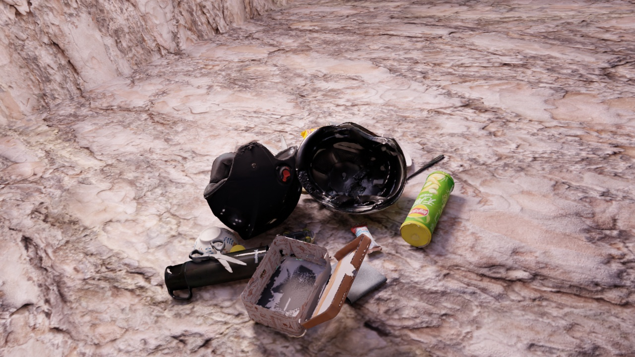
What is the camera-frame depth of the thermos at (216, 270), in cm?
104.8
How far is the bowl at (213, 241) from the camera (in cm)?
114.2
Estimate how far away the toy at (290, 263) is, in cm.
104.6
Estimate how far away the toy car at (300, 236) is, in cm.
110.6
